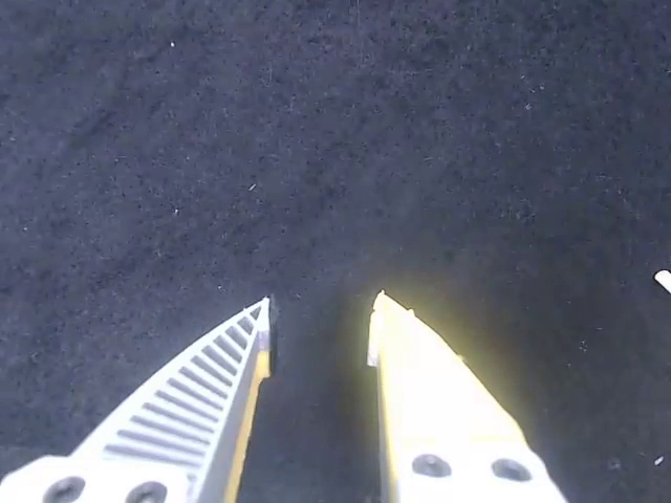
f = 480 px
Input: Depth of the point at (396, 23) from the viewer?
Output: ~166 millimeters
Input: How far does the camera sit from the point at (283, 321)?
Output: ~160 millimeters
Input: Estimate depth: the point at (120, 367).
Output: ~156 millimeters
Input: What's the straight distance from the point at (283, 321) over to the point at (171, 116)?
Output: ~78 millimeters
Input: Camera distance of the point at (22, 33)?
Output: ~157 millimeters
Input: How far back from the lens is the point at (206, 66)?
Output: ~161 millimeters
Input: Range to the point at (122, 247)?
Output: ~157 millimeters
